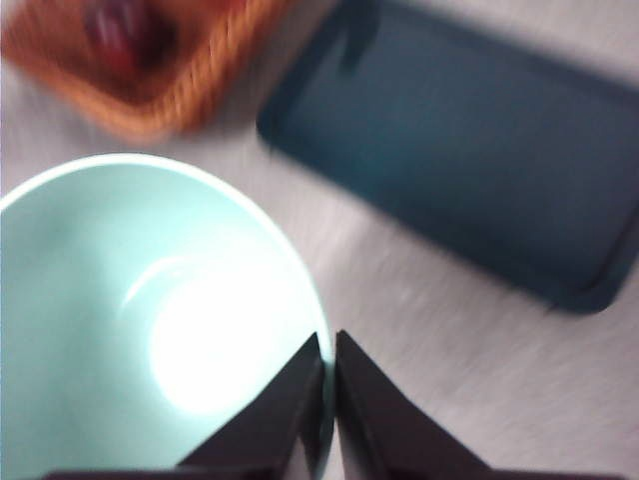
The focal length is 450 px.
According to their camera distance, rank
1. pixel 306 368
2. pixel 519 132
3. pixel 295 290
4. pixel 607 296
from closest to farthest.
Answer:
1. pixel 306 368
2. pixel 295 290
3. pixel 607 296
4. pixel 519 132

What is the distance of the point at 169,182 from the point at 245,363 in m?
0.073

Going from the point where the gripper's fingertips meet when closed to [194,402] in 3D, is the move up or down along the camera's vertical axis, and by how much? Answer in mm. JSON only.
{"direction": "down", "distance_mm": 31}

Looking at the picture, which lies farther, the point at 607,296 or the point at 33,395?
the point at 607,296

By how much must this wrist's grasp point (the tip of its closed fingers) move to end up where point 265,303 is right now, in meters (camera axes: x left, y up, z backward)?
(0.024, 0.006, -0.039)

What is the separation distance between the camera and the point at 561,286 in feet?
0.875

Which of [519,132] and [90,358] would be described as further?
[519,132]

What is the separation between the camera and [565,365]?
259 mm

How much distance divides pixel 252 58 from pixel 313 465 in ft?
1.078

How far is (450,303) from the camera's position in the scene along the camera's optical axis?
0.922ft

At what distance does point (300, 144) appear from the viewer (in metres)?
0.327

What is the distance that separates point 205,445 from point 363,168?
25.8 centimetres

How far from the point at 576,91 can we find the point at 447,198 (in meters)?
0.110

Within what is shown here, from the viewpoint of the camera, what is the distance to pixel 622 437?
0.244 m

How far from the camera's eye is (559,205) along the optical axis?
0.280 meters

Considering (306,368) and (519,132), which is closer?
(306,368)

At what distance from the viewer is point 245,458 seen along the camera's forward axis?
0.069 metres

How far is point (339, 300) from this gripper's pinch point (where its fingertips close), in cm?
17.2

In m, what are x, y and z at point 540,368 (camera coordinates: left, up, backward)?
(-0.123, -0.075, -0.262)

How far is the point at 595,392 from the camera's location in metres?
0.253

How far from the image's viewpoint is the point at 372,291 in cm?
29.2

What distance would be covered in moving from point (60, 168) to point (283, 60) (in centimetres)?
26.6

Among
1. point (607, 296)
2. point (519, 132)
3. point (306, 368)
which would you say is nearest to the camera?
point (306, 368)

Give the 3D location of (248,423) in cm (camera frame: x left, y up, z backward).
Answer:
(1.4, -3.2, -7.8)

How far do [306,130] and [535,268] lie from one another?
18.1cm

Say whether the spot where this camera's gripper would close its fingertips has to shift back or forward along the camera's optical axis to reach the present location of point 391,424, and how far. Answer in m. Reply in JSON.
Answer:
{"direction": "back", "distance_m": 0.046}

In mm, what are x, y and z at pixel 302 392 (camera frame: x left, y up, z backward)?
(5, -30, -88)
